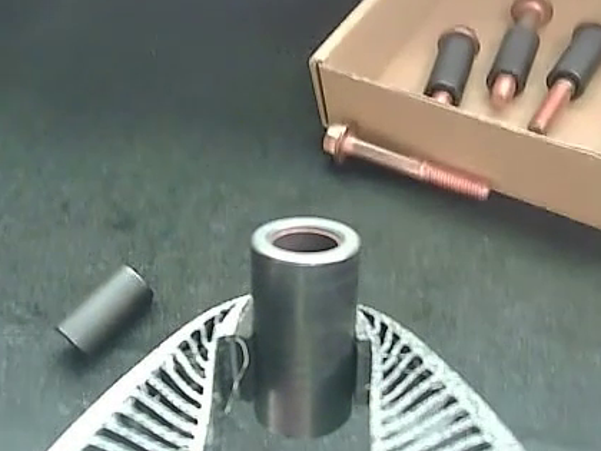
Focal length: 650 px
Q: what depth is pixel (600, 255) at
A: 258 mm.
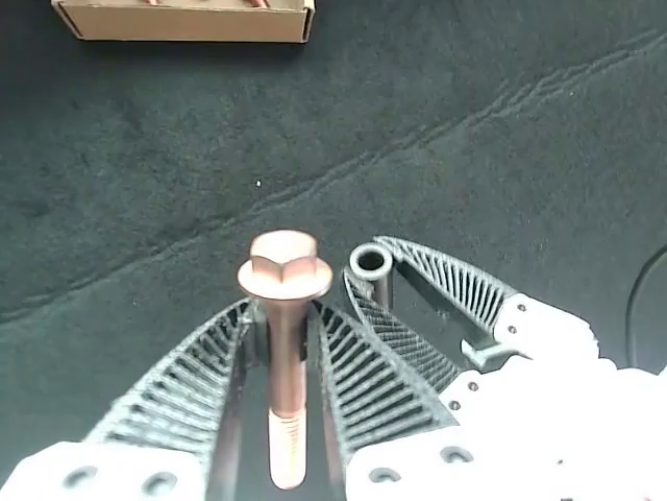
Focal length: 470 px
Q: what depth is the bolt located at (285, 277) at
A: 110 mm.
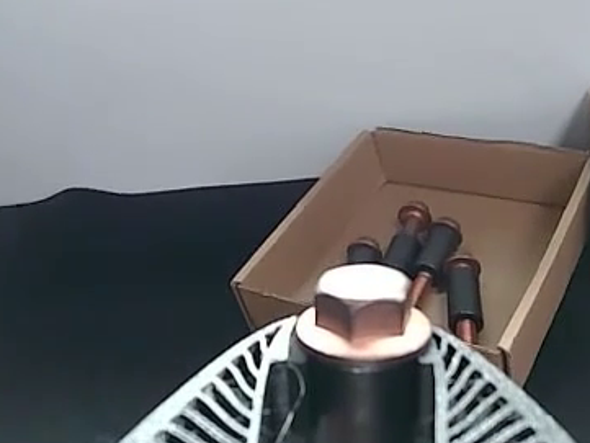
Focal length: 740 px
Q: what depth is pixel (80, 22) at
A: 505 mm.
